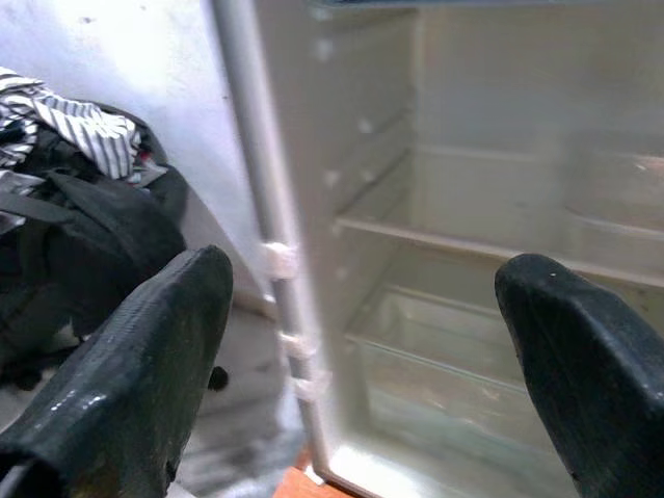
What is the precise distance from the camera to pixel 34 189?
2.476 feet

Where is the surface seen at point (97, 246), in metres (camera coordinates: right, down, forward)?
(-0.421, -0.004, 0.748)

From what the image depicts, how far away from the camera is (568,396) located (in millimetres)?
73

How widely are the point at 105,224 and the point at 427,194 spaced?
1.898ft

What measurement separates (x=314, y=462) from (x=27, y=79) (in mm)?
917

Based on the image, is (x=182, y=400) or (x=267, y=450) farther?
(x=267, y=450)

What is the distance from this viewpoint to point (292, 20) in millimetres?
337

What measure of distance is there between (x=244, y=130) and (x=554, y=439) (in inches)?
12.91

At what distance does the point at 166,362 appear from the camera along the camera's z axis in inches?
2.59

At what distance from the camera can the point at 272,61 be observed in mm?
326

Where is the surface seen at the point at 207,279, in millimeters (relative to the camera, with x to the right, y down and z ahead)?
(-26, 6, 86)

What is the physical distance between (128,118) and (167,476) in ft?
3.591

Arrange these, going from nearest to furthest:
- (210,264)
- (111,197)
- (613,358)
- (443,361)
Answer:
(613,358) < (210,264) < (443,361) < (111,197)

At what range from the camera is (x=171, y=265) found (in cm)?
8.6

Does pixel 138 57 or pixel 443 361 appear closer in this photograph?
pixel 443 361

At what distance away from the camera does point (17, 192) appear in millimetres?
734

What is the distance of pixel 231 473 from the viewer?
2.924ft

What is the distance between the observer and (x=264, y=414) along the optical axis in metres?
1.001

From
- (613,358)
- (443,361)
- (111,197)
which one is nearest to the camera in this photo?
(613,358)

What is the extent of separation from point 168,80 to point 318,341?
77.6cm

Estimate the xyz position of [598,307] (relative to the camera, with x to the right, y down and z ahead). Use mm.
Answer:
(44, 10, 69)

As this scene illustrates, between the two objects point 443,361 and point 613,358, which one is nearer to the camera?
point 613,358

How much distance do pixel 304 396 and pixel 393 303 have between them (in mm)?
215
